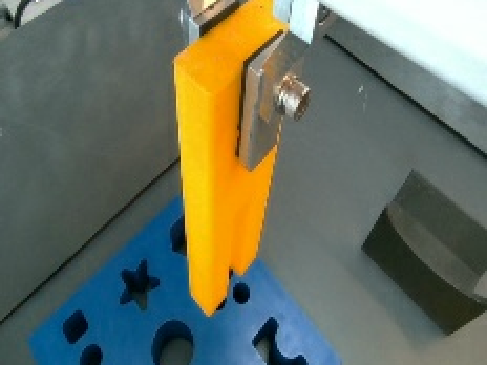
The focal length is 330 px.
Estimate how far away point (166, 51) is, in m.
0.47
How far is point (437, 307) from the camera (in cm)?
37.1
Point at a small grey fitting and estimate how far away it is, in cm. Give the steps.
Position in the image: (292, 97)
Opposite edges: (276, 88), (308, 104)
Size in pixels = √((308 - 276)² + (104 - 88)²) = 36 px
Actual size ≈ 1.2 cm
Distance from the camera = focal length × actual size / size in pixels = 330 × 1.2 / 36 = 11.0 cm
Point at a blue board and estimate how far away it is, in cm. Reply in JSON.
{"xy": [76, 353], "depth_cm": 33.0}
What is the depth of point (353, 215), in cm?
45.1
